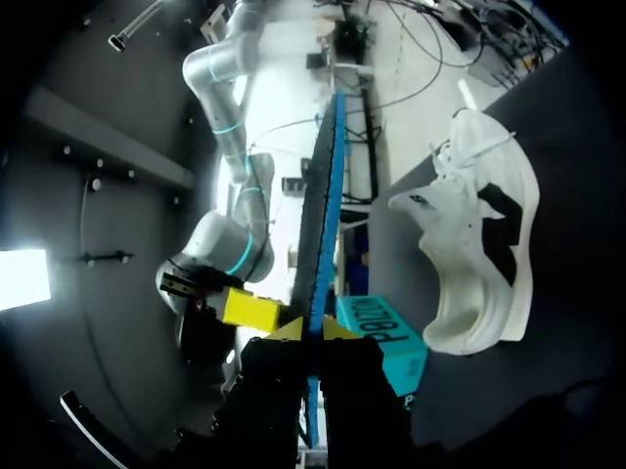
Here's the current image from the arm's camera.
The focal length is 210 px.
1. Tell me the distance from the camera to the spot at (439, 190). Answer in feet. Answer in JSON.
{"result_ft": 0.6}
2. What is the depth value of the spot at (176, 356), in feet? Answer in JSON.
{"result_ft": 7.8}
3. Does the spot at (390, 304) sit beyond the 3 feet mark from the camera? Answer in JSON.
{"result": false}
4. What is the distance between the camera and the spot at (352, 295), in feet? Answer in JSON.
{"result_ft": 9.0}
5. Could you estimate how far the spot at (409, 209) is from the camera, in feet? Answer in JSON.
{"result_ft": 0.5}
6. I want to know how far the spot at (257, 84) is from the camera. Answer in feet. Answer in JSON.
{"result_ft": 10.4}
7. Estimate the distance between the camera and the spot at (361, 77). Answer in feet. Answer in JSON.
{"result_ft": 9.8}
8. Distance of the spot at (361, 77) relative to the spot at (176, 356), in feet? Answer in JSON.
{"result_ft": 19.4}
